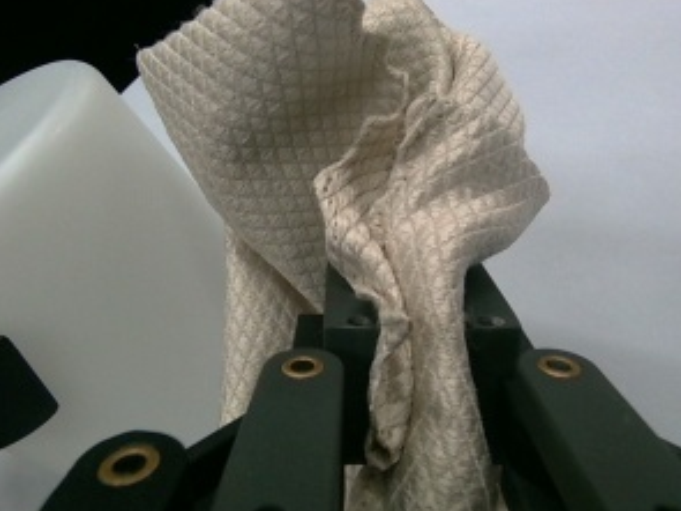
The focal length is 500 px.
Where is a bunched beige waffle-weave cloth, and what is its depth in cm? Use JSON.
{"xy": [379, 181], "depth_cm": 9.1}
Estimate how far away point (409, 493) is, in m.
0.076
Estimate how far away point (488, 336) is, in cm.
7.8
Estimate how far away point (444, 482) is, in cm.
7.3
